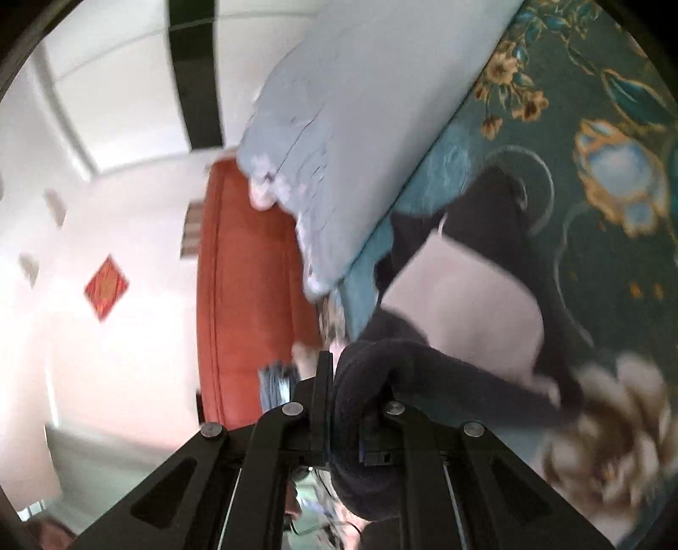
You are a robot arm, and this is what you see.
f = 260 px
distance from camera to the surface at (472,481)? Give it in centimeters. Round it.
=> Its depth is about 5 centimeters.
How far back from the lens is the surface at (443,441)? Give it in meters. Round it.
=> Close to 0.07 meters.
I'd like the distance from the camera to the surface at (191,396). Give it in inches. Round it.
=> Looks like 40 inches.
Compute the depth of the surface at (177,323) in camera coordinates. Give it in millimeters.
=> The depth is 1054 millimeters.
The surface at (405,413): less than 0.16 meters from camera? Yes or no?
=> Yes
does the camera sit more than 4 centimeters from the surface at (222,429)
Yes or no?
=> Yes
